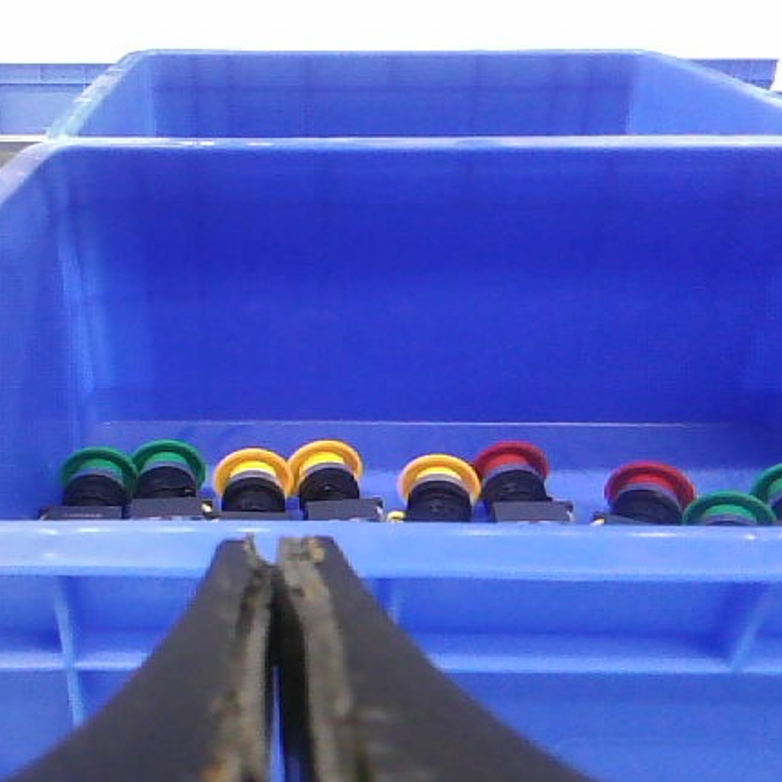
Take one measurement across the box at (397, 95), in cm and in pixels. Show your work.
Actual size ≈ 43.5 cm
Opposite edges: (82, 95), (768, 95)
Apparent size = 768 - 82 = 686 px
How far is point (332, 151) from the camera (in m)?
0.435
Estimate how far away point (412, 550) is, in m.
0.173
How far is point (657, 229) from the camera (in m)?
0.453
